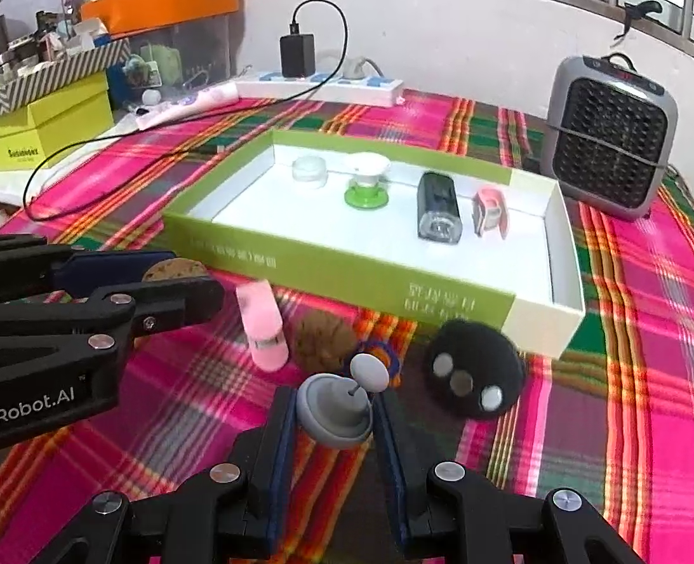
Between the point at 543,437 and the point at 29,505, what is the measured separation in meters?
0.24

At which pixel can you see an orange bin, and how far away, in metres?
(162, 3), 0.430 metres

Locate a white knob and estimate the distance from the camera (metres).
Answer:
(334, 411), 0.109 metres

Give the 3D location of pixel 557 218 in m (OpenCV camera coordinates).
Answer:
(0.145, -0.045, 0.238)

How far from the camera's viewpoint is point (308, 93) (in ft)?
1.62

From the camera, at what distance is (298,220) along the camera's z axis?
26.9 cm

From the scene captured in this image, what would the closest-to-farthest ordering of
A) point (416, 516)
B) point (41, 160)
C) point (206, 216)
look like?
point (416, 516)
point (206, 216)
point (41, 160)

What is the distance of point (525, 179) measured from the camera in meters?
0.27

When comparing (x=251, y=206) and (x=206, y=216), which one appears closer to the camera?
(x=206, y=216)

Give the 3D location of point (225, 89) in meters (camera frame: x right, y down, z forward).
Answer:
(-0.166, -0.269, 0.477)

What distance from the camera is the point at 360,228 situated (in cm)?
26.2

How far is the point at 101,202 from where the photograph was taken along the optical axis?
1.001 ft

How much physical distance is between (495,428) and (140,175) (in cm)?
36.7

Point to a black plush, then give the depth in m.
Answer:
(473, 369), 0.157 m

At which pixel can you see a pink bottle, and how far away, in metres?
(263,326), 0.169 metres

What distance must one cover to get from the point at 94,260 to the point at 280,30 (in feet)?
2.16

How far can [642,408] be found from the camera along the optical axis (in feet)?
0.51

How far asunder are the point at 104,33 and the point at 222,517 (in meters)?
0.73

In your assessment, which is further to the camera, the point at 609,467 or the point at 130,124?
the point at 130,124

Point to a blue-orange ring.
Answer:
(385,352)

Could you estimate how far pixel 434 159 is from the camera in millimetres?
284

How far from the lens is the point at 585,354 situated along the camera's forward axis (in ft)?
0.60
